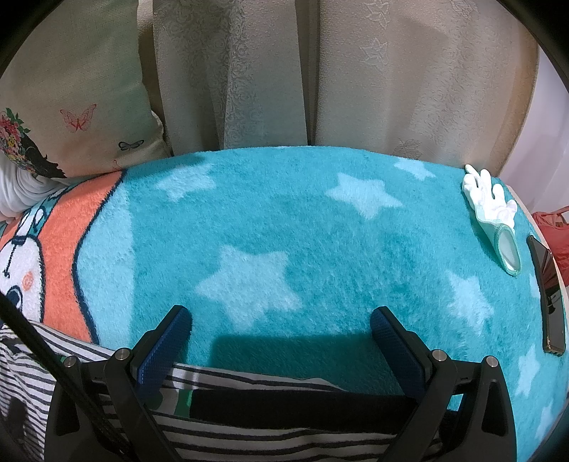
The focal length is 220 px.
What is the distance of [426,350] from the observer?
62mm

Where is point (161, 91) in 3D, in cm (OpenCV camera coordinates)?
(-11.6, -14.8, 15.0)

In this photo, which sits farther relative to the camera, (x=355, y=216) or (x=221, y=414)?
(x=355, y=216)

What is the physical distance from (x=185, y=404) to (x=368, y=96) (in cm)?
28.6

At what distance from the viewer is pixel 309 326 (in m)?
0.108

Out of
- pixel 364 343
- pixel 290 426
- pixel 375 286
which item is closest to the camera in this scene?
pixel 290 426

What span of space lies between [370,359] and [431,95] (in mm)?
277

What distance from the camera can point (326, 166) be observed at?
0.190 meters

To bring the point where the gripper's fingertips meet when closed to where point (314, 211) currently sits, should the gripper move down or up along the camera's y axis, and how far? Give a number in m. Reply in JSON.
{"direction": "up", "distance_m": 0.060}

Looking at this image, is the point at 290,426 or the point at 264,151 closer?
the point at 290,426

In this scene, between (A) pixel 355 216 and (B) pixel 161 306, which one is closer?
(B) pixel 161 306

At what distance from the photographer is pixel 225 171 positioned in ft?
0.602

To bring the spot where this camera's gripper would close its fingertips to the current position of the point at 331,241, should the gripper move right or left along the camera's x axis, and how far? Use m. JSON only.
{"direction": "right", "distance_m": 0.032}

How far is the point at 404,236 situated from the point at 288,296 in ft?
0.321

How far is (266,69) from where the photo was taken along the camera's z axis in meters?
0.152

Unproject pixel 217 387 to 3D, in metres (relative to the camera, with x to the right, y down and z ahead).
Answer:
(-0.030, 0.069, 0.085)

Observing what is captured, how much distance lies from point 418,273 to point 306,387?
0.335 feet

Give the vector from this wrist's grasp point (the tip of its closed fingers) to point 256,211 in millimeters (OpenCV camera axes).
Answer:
(-18, -60, 26)

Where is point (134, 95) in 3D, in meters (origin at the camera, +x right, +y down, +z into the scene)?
(-0.135, -0.137, 0.133)

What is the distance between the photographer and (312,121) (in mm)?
209

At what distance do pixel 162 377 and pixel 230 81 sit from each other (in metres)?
0.234

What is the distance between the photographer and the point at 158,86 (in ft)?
0.490

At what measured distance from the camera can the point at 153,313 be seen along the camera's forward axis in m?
0.109

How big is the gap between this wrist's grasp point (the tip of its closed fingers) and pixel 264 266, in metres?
0.026

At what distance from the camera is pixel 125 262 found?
129 mm

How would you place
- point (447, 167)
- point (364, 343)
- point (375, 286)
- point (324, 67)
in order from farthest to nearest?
point (447, 167) → point (324, 67) → point (375, 286) → point (364, 343)

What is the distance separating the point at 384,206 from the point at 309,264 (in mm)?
85
